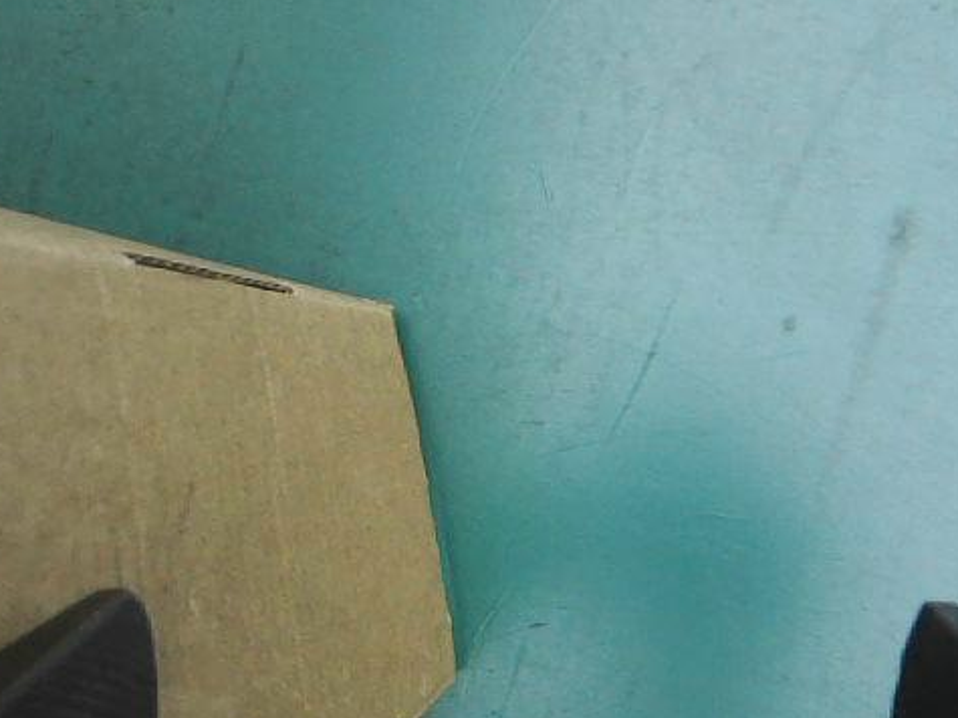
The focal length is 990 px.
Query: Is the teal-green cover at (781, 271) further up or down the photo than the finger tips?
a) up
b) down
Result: a) up
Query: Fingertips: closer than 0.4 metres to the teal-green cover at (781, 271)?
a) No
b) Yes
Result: b) Yes
